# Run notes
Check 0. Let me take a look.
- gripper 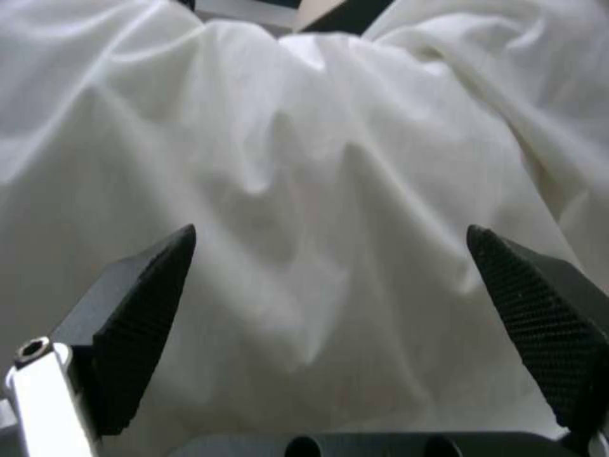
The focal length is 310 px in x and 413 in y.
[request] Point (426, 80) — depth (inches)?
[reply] 8 inches
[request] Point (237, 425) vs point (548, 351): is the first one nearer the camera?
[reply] no
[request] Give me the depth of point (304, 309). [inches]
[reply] 7 inches
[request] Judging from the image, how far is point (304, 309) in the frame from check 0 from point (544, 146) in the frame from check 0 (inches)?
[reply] 7 inches
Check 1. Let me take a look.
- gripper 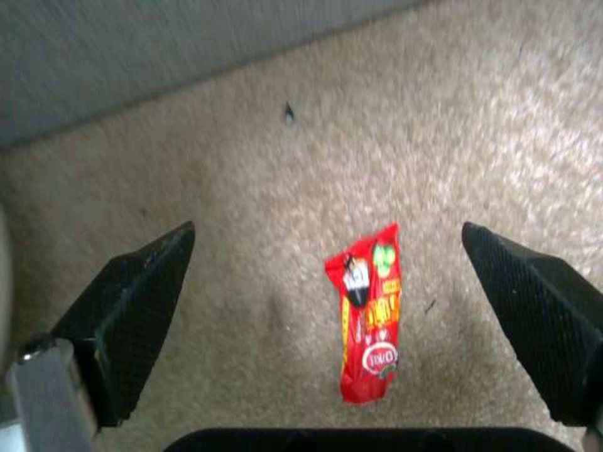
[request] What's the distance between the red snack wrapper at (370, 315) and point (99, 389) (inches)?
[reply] 5 inches
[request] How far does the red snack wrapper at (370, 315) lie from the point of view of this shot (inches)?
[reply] 7 inches
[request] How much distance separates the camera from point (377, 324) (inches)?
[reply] 6 inches
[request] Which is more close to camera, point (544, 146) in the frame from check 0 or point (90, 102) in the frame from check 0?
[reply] point (90, 102) in the frame from check 0
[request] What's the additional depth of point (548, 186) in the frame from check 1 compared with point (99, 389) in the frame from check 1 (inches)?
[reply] 4 inches
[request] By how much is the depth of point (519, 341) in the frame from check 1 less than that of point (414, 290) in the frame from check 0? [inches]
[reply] 3 inches
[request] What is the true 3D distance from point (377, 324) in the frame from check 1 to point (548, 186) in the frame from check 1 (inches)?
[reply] 5 inches
